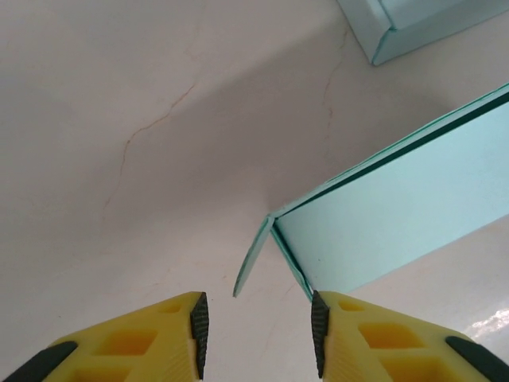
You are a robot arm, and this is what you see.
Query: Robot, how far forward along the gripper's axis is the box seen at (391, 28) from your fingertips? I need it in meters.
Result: 0.149 meters
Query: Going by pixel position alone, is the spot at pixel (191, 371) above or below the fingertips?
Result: below
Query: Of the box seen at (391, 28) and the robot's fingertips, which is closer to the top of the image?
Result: the box seen at (391, 28)
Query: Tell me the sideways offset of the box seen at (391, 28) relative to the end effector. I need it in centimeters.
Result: 8.3 centimeters to the right
